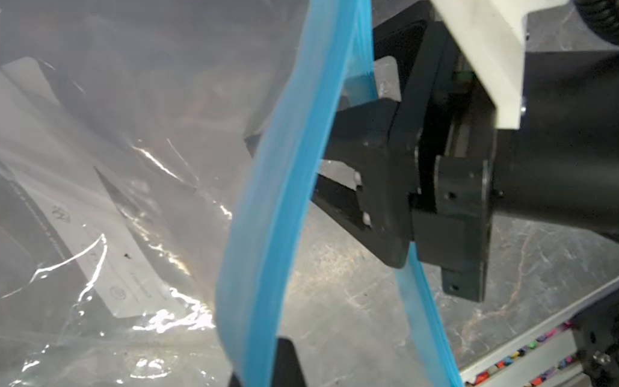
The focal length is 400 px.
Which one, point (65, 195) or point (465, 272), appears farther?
point (65, 195)

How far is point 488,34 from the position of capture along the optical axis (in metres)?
0.119

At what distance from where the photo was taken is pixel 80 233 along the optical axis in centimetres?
26.1

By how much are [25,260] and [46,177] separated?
53mm

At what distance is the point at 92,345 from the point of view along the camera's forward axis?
0.900 feet

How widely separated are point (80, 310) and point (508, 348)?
13.89 inches

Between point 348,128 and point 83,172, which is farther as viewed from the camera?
point 83,172

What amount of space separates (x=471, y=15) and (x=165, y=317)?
10.27 inches

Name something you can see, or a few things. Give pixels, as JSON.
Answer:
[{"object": "zipper", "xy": [299, 156]}]

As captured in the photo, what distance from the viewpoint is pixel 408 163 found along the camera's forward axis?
128 mm

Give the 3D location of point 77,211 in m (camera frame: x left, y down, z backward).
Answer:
(0.156, 0.011, -0.259)

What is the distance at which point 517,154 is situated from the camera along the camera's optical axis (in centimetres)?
13.7

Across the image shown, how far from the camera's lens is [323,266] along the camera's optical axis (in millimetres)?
326

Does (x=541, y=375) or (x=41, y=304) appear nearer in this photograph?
(x=41, y=304)

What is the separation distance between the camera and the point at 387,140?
12.8cm

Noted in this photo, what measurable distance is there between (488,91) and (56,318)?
282mm

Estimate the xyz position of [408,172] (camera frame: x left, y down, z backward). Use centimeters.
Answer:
(-3.0, -0.7, -13.1)

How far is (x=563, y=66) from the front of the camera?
0.139 metres
